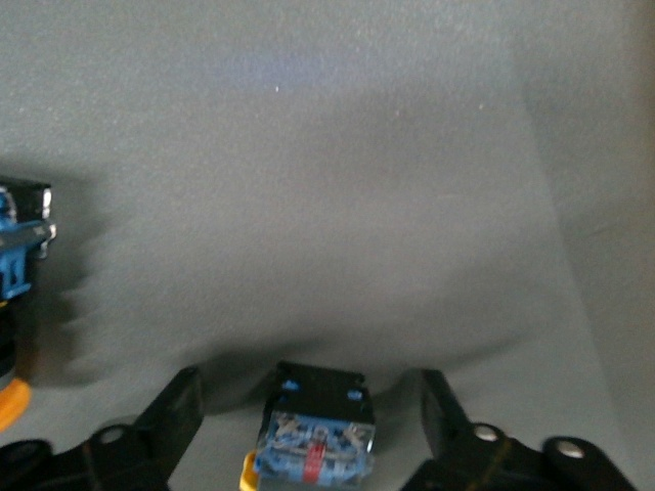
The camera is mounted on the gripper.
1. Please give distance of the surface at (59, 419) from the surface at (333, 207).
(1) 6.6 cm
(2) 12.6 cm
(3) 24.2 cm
(2) 12.6 cm
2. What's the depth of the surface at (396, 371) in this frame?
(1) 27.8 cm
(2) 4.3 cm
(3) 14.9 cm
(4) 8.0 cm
(3) 14.9 cm
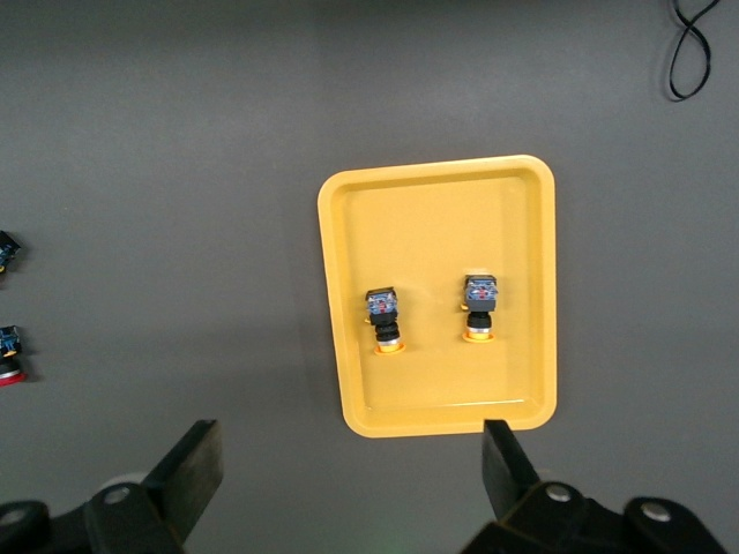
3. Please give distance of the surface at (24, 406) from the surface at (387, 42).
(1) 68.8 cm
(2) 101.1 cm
(1) 68.8 cm
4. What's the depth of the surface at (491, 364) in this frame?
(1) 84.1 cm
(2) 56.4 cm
(2) 56.4 cm
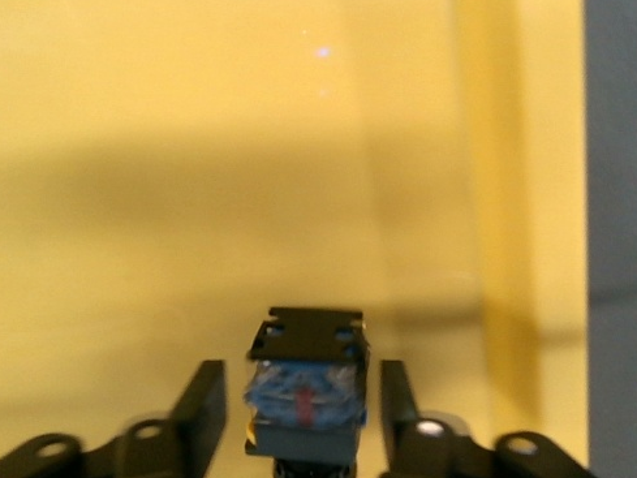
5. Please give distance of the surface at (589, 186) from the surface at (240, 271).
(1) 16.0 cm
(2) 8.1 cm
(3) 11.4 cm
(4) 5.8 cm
(3) 11.4 cm
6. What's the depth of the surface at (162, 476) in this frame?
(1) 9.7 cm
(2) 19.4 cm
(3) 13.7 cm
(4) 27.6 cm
(1) 9.7 cm
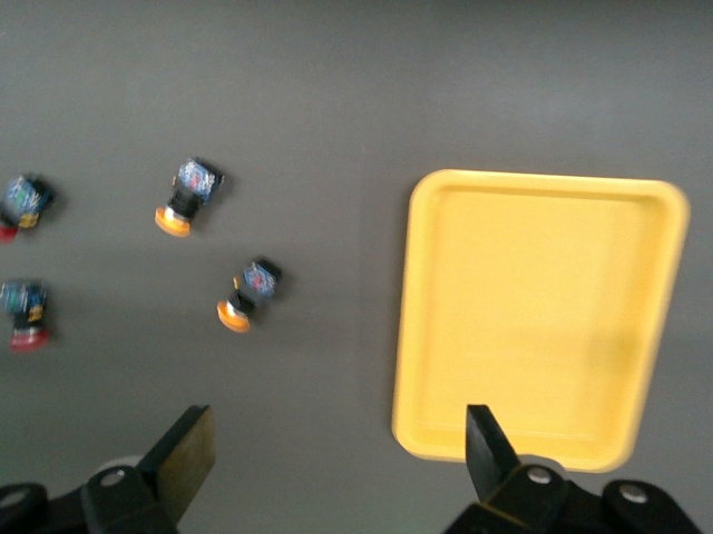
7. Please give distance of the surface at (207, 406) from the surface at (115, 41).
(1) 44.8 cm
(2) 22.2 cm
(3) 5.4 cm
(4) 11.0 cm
(1) 44.8 cm
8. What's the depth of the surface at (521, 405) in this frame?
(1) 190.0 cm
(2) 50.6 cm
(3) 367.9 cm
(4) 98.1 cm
(2) 50.6 cm
